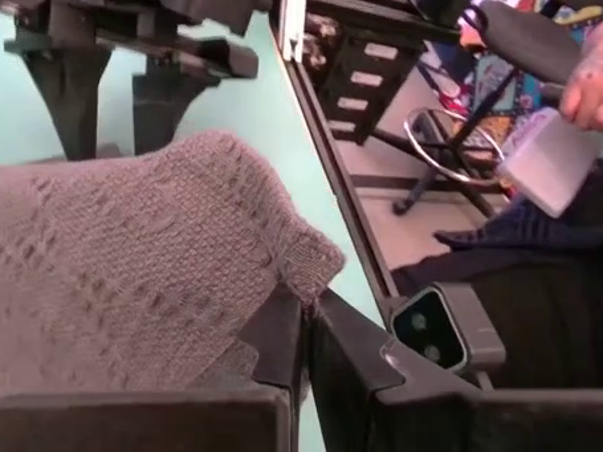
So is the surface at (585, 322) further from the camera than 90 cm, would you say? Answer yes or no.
no
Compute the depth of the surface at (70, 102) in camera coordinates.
21.0 cm
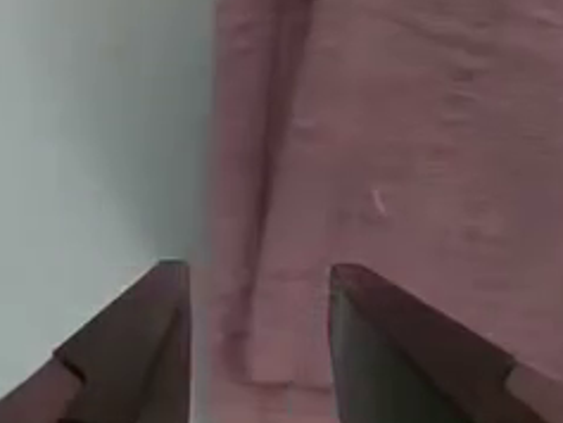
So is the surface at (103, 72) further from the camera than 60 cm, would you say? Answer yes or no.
no
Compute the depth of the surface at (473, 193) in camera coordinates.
19.4 cm
